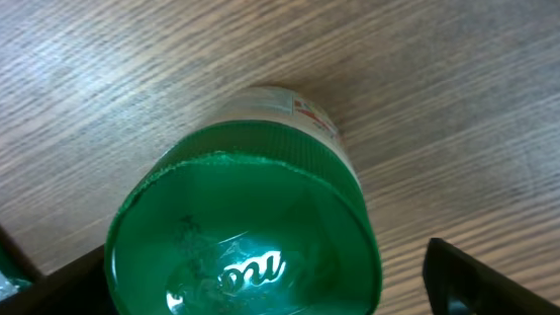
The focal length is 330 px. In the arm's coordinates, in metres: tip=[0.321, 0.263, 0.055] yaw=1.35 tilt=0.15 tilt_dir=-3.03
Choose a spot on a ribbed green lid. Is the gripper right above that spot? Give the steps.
Ribbed green lid: pixel (240, 239)
Spot straight below the gripper: (277, 253)
Offset right in the image: about -0.008 m
Offset up in the image: about 0.017 m
Image right, in the arm's axes = (cos(yaw), sin(yaw)) = (cos(1.35), sin(1.35)) = (0.219, 0.976)
Image up, in the arm's axes = (-sin(yaw), cos(yaw)) = (-0.976, 0.219)
Move = offset right * image right + offset up * image up = -0.008 * (0.219, 0.976) + 0.017 * (-0.976, 0.219) = (-0.018, -0.004) m
Target = tip + move = (0.321, 0.263) + (-0.018, -0.004) = (0.303, 0.259) m
Distance to move = sqrt((-0.018)^2 + (-0.004)^2) = 0.018 m
Lined up (within 0.02 m)? 0.018 < 0.02, so yes
